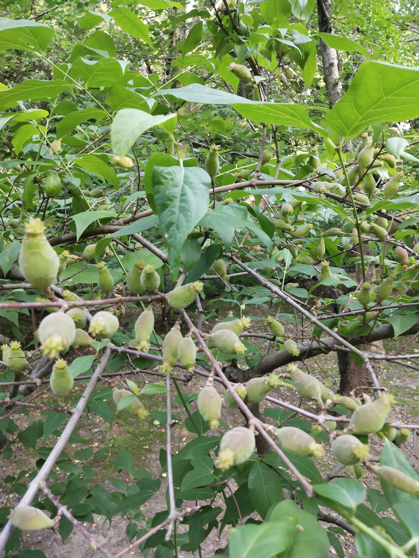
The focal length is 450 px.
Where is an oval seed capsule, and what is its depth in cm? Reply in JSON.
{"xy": [37, 256], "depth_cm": 17.8}
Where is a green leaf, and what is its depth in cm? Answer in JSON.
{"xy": [179, 205], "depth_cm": 20.0}
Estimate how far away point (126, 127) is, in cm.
18.1
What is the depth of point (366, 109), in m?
0.242
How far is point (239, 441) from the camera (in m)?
0.179
